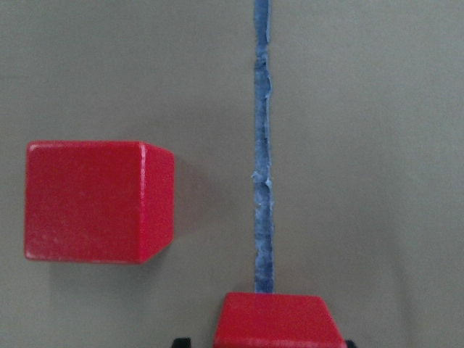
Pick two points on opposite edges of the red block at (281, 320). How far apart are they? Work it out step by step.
Actual span: about 4.9 cm
Endpoints: (219, 320), (333, 320)
Apparent span = 333 - 219 = 114 px
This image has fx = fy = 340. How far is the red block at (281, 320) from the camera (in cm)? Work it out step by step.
Distance = focal length * actual span / apparent span = 340 * 4.9 / 114 = 14.6 cm
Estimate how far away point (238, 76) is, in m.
0.179
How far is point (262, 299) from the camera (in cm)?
16.4
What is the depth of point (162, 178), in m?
0.158
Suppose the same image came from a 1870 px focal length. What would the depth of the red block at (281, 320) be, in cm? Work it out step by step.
Distance = focal length * actual span / apparent span = 1870 * 4.9 / 114 = 80.4 cm
